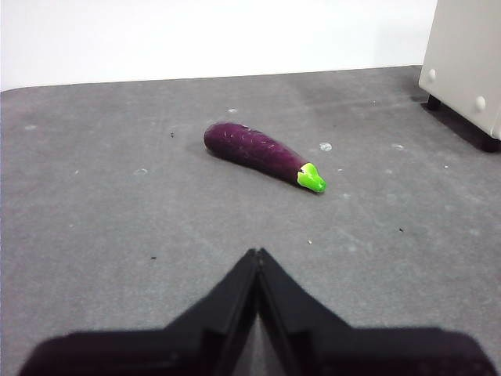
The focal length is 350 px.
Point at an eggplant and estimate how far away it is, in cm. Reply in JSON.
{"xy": [236, 142], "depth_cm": 40.3}
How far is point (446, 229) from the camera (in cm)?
31.6
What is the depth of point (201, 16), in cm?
64.8
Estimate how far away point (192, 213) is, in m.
0.342
